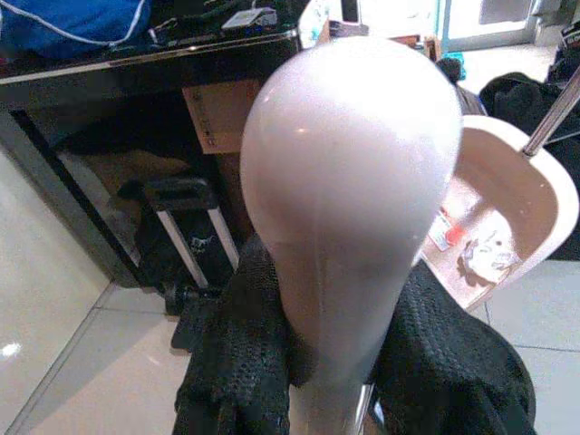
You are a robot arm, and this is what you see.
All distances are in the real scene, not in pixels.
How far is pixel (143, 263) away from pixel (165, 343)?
25.8 centimetres
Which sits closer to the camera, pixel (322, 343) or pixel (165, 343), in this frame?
pixel (322, 343)
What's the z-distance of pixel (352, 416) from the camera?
8.3 centimetres
